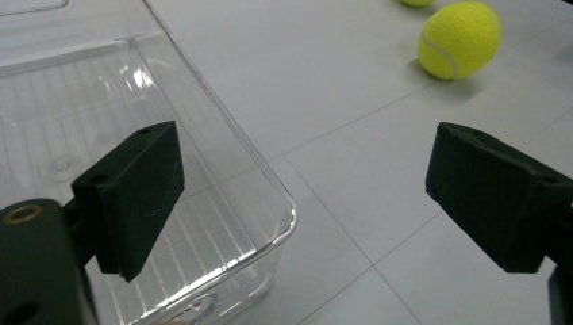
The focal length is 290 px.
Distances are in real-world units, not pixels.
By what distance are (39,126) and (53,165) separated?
39 mm

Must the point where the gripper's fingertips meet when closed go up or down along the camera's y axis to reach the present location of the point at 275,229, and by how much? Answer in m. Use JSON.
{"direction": "down", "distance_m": 0.043}

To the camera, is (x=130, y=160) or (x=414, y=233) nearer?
(x=130, y=160)

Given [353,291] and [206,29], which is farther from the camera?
[206,29]

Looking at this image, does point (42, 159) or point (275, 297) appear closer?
point (275, 297)

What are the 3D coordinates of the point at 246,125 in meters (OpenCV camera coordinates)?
(-0.029, -0.027, 0.216)

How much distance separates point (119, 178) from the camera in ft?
0.215

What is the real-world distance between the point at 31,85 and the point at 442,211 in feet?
1.001

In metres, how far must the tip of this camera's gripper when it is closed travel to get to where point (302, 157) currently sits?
0.096

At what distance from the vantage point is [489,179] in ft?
0.241

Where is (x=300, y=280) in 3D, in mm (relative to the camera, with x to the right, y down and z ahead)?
(8, 62, 154)

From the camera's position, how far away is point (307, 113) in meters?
0.231

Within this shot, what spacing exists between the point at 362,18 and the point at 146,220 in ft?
1.137

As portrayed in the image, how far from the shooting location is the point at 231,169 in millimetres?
190

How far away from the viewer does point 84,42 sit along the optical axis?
256mm

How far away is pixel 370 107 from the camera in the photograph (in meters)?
0.246

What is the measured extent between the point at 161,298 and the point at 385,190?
146 millimetres

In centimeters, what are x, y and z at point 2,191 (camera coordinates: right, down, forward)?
(-15.9, 1.6, 16.3)

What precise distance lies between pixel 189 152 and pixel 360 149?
0.393ft

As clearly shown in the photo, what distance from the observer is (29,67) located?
228 millimetres

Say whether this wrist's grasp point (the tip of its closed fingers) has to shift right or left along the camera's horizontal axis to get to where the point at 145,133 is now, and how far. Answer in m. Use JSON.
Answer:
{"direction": "left", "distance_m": 0.047}

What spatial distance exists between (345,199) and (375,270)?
0.148 ft

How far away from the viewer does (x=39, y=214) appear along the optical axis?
0.062 m

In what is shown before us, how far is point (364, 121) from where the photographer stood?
0.770 ft

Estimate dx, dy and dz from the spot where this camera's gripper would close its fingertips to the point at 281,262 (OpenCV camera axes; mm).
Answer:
(-7, 59, 52)

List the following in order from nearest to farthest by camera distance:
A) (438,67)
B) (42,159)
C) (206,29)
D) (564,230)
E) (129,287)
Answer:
(564,230) < (129,287) < (42,159) < (438,67) < (206,29)

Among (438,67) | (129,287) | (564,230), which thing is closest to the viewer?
(564,230)
